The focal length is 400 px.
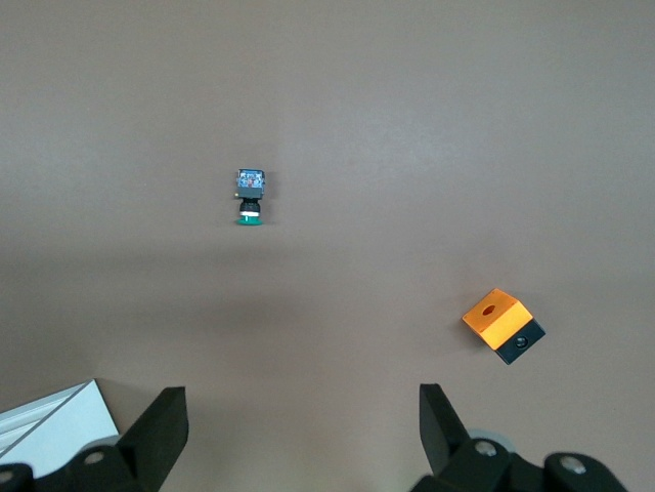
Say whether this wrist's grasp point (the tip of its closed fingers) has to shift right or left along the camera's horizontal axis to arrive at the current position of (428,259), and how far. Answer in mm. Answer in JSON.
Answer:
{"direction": "right", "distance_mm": 162}

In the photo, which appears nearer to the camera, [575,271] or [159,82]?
[159,82]

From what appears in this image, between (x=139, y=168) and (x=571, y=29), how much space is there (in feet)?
2.17

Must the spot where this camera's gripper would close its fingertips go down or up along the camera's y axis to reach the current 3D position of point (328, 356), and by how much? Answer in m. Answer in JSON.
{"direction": "down", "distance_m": 0.113}

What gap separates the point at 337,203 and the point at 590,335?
1.510 ft

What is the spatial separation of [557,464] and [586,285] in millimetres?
631

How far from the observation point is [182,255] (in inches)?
23.74

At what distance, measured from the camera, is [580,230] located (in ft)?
2.00

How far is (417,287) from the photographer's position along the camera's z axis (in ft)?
2.02

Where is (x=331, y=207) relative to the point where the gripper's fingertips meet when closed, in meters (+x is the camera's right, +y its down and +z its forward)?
(0.012, -0.120, 0.433)

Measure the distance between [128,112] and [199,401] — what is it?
45.7cm

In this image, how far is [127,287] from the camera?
1.994ft

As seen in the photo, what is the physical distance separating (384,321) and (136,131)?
0.47 meters

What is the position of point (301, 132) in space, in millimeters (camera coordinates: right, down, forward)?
(-42, -168, 581)

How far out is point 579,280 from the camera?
2.034 feet

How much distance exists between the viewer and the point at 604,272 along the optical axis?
61.9 centimetres

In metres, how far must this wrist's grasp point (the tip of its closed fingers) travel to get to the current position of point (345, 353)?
0.48

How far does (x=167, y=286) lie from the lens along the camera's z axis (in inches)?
23.97

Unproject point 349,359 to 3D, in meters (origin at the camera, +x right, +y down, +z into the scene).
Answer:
(0.031, 0.178, 0.632)

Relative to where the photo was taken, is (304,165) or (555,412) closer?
(304,165)

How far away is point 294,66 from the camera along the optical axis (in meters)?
0.57

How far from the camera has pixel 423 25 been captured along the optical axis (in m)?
0.56

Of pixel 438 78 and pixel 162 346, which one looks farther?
pixel 162 346

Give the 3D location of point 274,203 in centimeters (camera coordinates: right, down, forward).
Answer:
(-8.3, -6.6, 59.5)

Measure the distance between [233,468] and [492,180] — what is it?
623 millimetres
